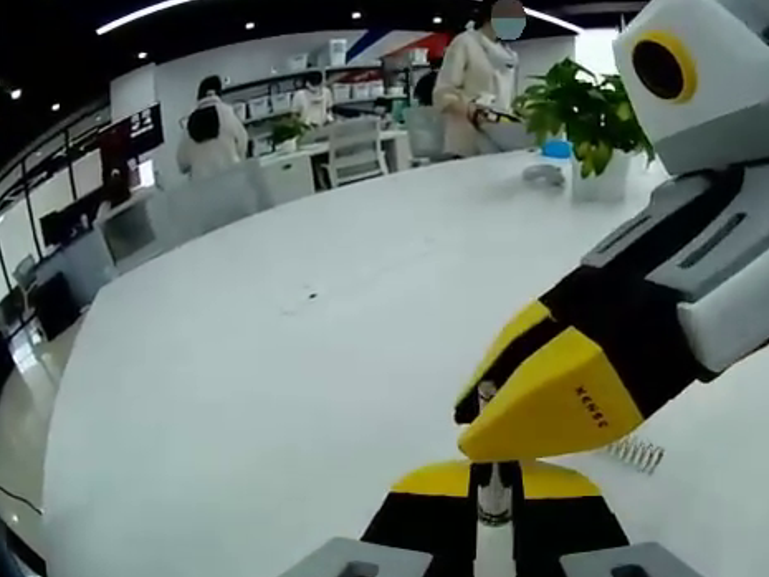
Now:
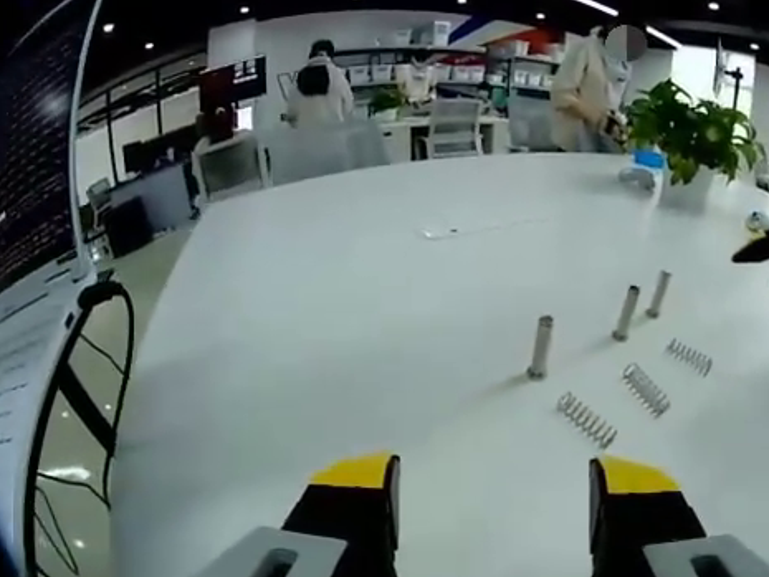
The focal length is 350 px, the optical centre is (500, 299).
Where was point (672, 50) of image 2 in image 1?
[573, 36]
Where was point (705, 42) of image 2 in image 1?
[608, 22]
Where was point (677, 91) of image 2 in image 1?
[576, 70]
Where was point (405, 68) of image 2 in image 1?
[302, 94]
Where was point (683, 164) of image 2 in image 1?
[593, 152]
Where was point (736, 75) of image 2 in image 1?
hidden
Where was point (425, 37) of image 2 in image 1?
[322, 58]
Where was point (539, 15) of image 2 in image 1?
[436, 19]
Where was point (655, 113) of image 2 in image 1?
[555, 99]
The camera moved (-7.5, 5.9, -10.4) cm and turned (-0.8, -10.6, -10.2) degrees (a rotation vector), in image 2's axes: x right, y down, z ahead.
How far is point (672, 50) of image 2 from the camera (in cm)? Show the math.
Match in image 1: (573, 36)
Lens distortion: too large to triangulate
Estimated depth ~ 439.0 cm
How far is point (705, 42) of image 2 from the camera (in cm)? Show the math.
Match in image 1: (608, 22)
Lens distortion: too large to triangulate
Estimated depth ~ 388.1 cm
